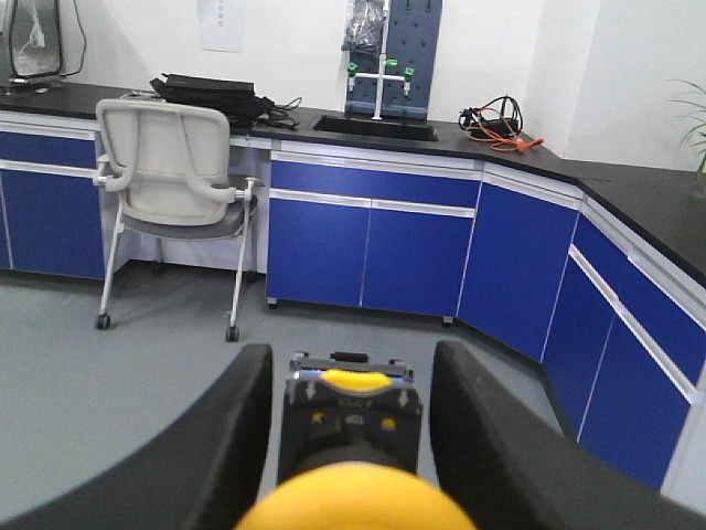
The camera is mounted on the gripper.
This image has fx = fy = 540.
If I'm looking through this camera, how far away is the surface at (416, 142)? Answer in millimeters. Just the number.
2094
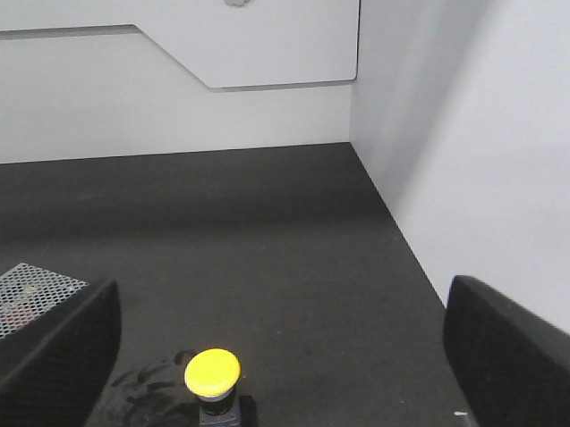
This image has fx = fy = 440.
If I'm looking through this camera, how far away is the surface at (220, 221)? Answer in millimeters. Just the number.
636
